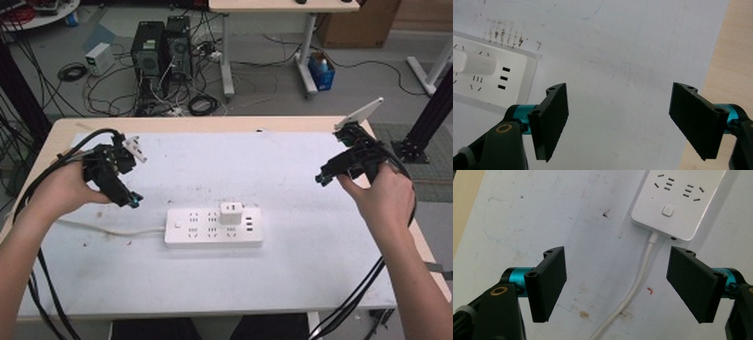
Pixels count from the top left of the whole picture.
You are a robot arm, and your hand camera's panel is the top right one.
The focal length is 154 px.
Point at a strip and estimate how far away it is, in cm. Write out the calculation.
Pixel: (491, 78)
Edges: (476, 99), (491, 46)
Apparent span = √((491 − 476)² + (99 − 46)²) = 55 px
True span ≈ 8.4 cm
Depth = focal length × true span ÷ apparent span = 154 × 8.4 ÷ 55 = 23.5 cm
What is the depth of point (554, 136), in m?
0.083
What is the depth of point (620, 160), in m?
0.249
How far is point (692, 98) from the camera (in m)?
0.085
